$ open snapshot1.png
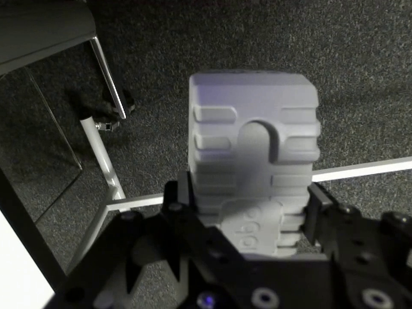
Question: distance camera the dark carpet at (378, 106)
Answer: 982 mm

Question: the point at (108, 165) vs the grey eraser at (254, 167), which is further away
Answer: the point at (108, 165)

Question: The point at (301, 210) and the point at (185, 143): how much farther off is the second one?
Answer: 913 mm

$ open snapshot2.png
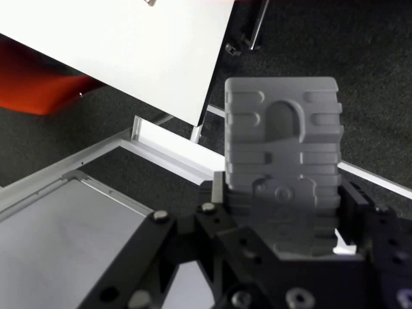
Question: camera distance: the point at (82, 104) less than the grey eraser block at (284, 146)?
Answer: no

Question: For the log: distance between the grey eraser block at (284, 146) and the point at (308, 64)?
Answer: 1167 mm

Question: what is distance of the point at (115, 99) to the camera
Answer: 1761 mm

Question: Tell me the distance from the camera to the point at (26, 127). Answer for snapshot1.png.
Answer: 1070 mm

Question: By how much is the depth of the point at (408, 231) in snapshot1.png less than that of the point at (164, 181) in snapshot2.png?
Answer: 1676 mm

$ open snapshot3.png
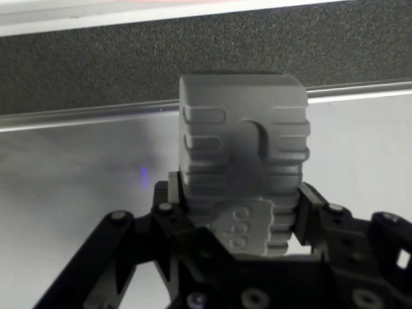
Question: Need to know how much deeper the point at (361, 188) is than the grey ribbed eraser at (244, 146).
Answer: 307 mm

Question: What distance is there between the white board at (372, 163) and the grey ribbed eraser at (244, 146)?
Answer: 370 mm

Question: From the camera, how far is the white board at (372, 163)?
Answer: 440 mm

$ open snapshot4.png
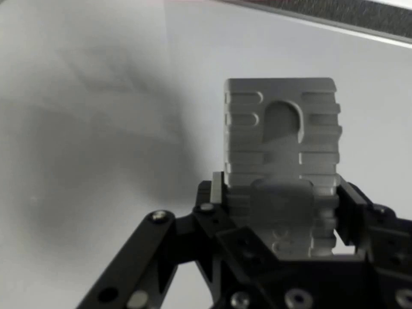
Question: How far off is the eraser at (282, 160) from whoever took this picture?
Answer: 139 mm

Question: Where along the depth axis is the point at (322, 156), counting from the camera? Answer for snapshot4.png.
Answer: 138 mm

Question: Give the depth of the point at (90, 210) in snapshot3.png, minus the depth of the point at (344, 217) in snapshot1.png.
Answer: 290 mm

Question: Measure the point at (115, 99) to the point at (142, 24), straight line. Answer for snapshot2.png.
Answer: 1227 mm

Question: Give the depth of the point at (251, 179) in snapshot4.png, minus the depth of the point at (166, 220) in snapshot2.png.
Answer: 21 mm

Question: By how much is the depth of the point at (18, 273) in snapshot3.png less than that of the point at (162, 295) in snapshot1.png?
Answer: 1093 mm

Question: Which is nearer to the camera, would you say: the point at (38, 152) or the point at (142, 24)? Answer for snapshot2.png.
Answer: the point at (142, 24)

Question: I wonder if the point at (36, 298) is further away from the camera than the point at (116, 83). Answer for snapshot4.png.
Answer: no

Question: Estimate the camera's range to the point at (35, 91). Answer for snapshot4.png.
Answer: 430 mm

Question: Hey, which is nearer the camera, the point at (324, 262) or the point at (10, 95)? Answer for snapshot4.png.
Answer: the point at (324, 262)

